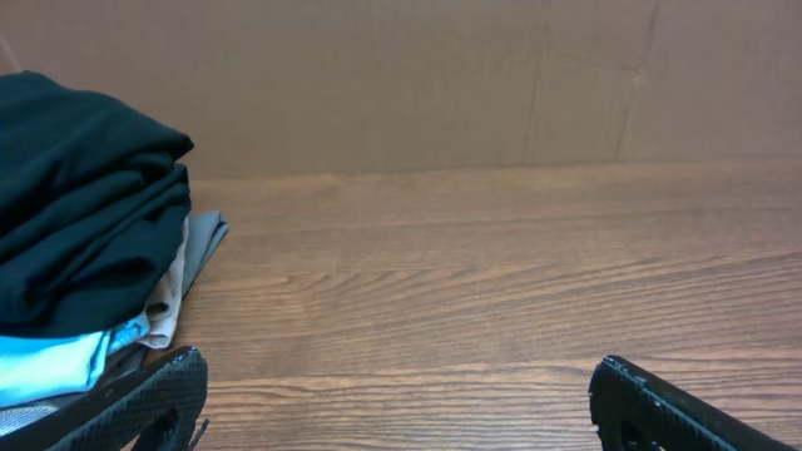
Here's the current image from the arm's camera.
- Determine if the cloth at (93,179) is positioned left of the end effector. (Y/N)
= Y
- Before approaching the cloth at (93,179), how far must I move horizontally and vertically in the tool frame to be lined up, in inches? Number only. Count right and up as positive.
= -9.1, -1.1
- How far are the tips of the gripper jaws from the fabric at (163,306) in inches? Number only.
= 11.8
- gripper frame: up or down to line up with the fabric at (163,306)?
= down
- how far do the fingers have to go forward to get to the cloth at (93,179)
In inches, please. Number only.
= 8.4
